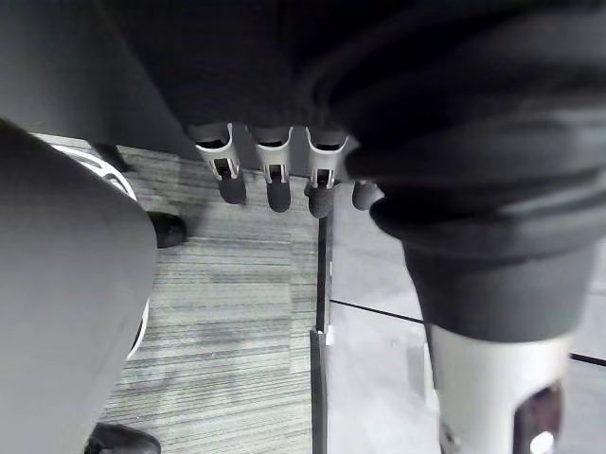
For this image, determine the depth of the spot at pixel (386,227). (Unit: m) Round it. 0.07 meters
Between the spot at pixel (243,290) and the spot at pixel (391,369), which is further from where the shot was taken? The spot at pixel (243,290)
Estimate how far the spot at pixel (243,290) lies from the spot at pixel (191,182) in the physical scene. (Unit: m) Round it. 0.25 meters
